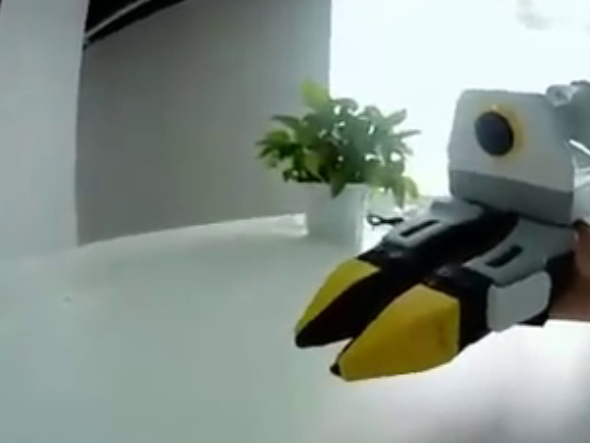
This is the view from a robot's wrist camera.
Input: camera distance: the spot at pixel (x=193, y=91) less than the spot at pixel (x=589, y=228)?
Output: No.
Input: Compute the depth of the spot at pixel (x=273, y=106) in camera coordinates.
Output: Roughly 2.81 metres.
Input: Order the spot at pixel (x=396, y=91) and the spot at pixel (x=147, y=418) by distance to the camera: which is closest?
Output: The spot at pixel (x=147, y=418).
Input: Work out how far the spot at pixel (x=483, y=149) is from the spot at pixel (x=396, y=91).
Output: Roughly 2.51 metres.
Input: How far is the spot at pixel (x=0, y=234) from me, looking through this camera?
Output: Roughly 2.44 metres.
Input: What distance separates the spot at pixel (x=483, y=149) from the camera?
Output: Roughly 0.19 metres.
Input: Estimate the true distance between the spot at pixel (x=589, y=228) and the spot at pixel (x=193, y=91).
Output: Roughly 3.21 metres.
